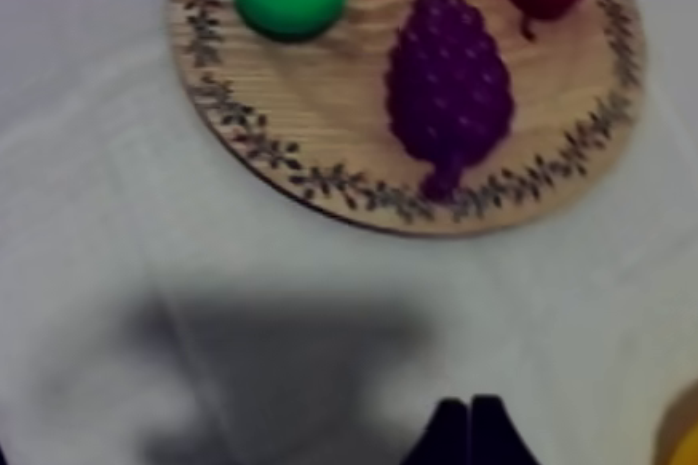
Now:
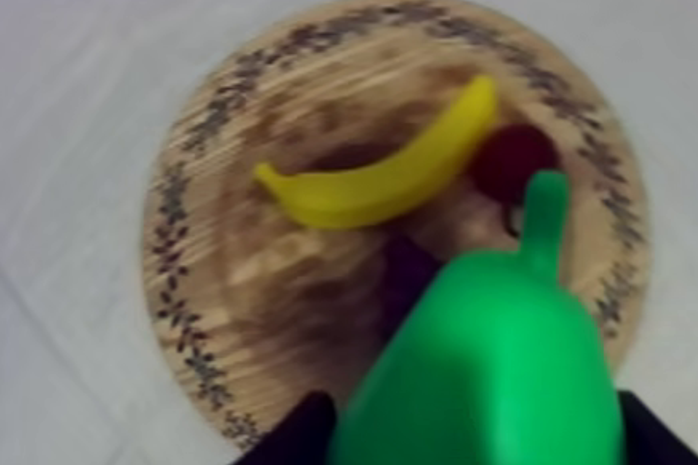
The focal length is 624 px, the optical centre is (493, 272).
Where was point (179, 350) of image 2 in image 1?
[186, 7]
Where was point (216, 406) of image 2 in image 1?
[196, 63]
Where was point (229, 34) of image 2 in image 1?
out of view
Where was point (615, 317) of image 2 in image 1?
[602, 131]
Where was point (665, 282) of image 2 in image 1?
[646, 135]
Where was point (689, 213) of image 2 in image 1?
[675, 94]
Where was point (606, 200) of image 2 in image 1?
[612, 44]
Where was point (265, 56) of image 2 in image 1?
out of view
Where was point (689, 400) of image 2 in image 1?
[649, 249]
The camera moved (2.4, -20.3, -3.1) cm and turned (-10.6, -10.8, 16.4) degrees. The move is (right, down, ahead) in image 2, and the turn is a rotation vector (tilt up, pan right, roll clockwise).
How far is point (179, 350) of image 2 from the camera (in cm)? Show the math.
In image 1: (186, 7)
Lens distortion: too large to triangulate
Depth by eye ≈ 33.0 cm
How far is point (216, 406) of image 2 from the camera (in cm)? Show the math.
In image 1: (196, 63)
Lens distortion: too large to triangulate
Depth by eye ≈ 33.1 cm
